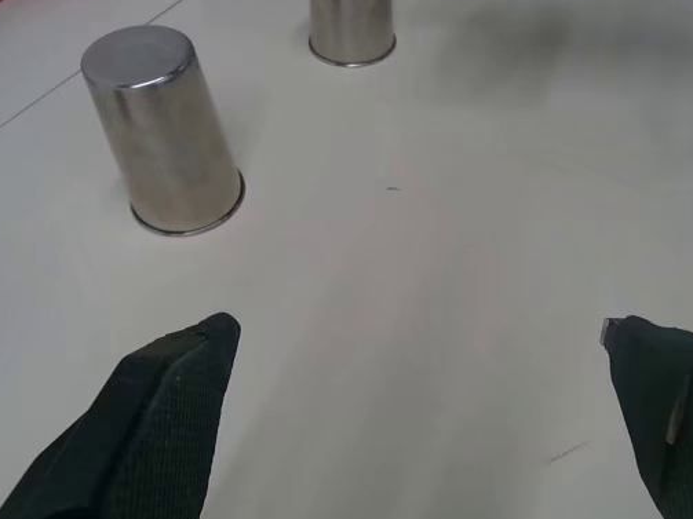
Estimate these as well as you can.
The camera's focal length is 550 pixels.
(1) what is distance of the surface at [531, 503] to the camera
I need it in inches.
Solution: I'd estimate 7.3in.
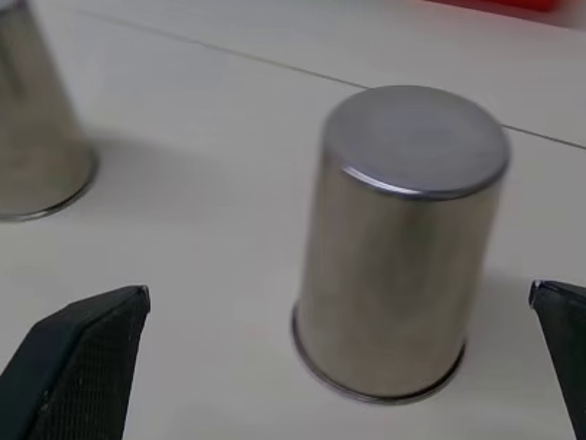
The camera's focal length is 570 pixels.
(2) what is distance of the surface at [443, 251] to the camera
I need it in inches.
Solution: I'd estimate 5.6in.
